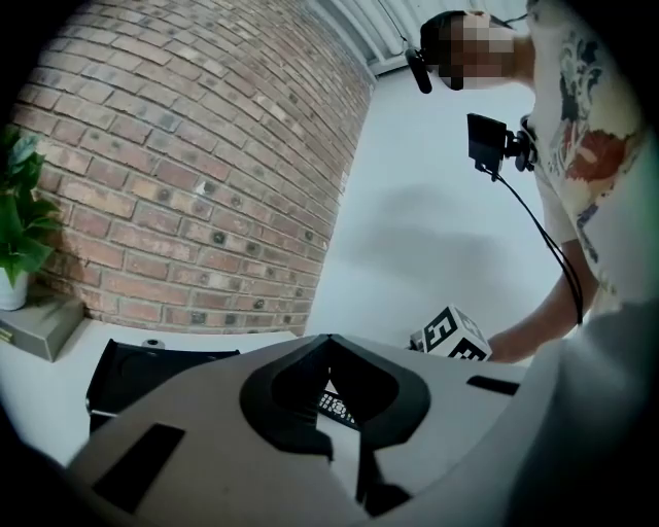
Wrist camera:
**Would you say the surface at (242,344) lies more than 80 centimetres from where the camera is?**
no

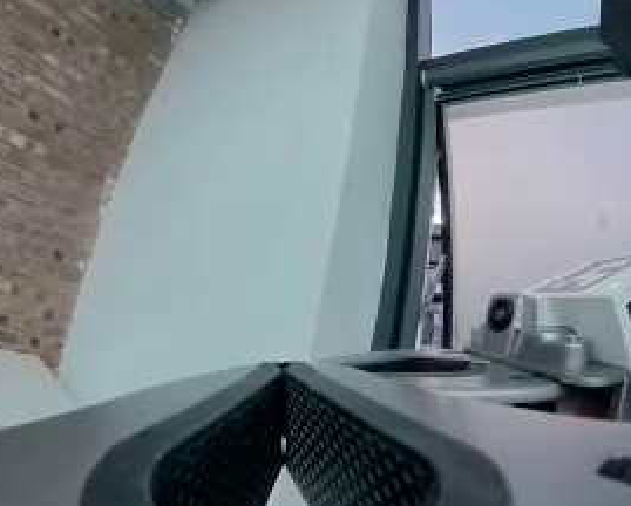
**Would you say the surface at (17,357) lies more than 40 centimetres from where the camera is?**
yes

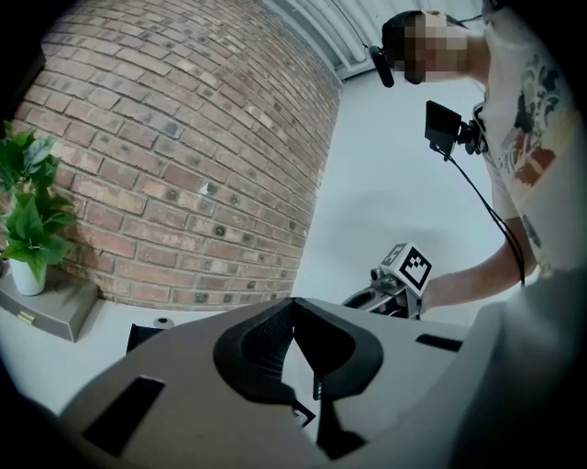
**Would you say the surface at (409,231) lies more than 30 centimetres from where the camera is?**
yes

